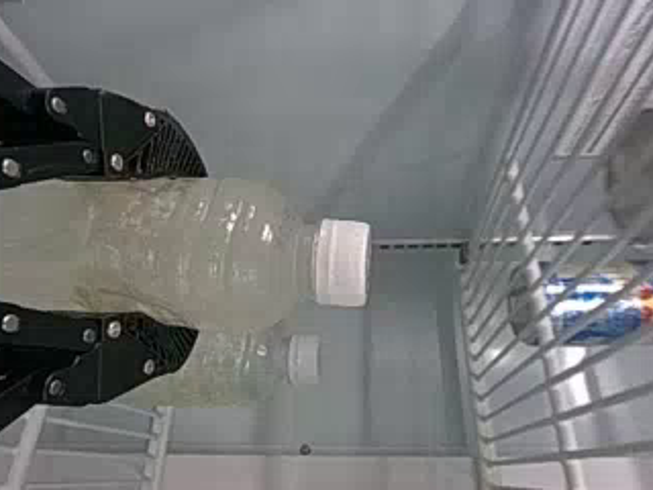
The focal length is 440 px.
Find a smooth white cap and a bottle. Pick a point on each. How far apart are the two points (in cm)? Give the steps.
Smooth white cap: pixel (343, 252), depth ≈ 14.9 cm
Bottle: pixel (192, 250), depth ≈ 13.8 cm
Offset across the image ≈ 4.7 cm
Depth offset = 14.9 - 13.8 = 1.1 cm
Total distance = √(offset across the image² + depth offset²) = √(4.7² + 1.1²) = 4.8 cm
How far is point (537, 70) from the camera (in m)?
0.245
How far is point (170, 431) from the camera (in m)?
0.407
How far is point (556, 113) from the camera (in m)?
0.280
